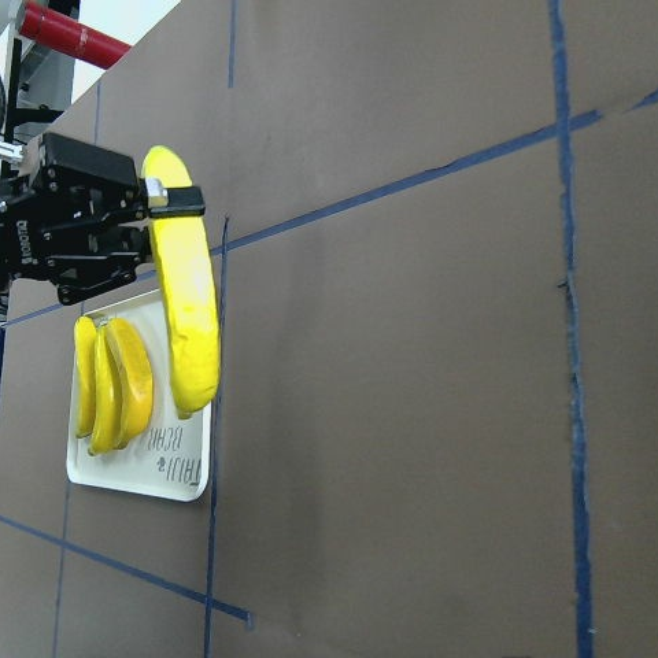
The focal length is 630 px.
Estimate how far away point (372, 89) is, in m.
0.597
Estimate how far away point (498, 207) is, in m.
0.476
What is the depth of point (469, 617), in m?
0.452
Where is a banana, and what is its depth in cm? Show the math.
Pixel: (124, 342)
Endpoints: (125, 320), (136, 435)
Span in the image = sqrt((136 - 125)**2 + (435 - 320)**2) = 116 px
Real span ~ 16.5 cm
Distance from the camera = focal length * real span / span in the image = 630 * 16.5 / 116 = 89.6 cm
